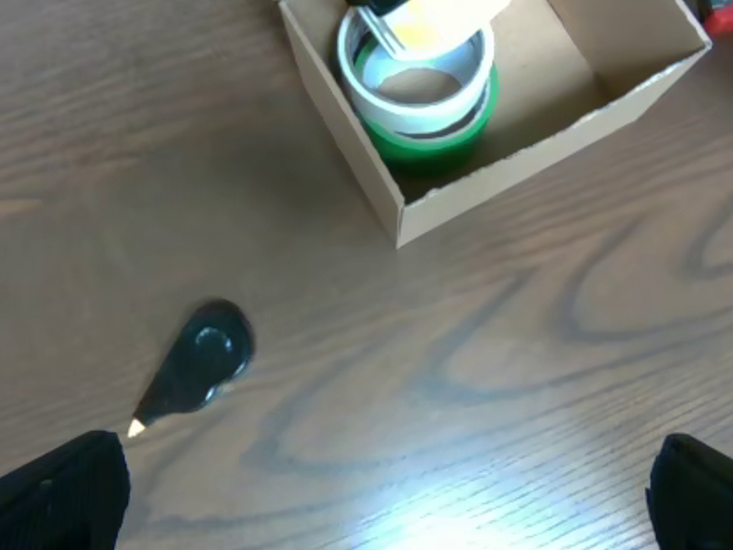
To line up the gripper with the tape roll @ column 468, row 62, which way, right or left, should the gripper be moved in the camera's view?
right

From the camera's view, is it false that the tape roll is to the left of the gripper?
yes

